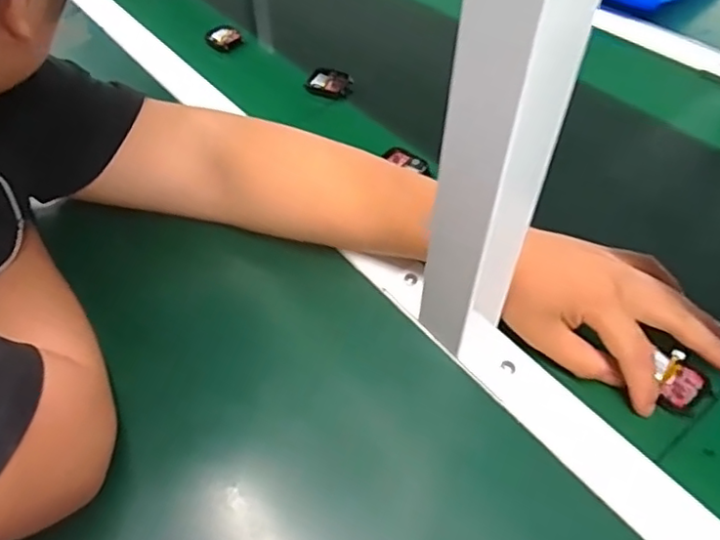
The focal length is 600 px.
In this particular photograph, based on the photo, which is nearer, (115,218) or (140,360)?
(115,218)

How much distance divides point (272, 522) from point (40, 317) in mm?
408

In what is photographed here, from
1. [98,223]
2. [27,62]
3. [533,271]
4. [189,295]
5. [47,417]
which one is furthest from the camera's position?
[189,295]

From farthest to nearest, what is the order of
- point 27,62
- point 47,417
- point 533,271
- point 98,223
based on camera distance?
1. point 98,223
2. point 533,271
3. point 27,62
4. point 47,417

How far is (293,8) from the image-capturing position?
6.094 feet

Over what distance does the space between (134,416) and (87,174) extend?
0.969ft

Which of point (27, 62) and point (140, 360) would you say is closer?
point (27, 62)

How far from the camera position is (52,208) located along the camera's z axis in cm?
52.3

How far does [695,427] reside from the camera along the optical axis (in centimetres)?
41.2

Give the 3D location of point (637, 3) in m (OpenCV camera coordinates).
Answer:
(0.317, -0.309, 0.704)

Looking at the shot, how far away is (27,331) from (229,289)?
0.992 ft

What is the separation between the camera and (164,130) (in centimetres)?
45.4

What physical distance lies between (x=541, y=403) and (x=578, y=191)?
0.269m

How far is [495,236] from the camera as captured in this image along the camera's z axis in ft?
1.107

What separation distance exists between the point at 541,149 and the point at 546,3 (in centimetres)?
9.1

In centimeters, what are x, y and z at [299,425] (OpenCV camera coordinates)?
(-7.0, 16.9, 67.4)

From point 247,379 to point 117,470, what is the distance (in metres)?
0.168

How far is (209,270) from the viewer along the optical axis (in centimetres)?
61.9

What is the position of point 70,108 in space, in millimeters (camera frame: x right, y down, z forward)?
(-223, -124, 428)

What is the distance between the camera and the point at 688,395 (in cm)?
41.9

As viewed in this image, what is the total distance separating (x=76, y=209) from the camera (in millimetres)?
536

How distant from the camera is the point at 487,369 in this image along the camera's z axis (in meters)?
0.426

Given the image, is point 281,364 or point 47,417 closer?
point 47,417
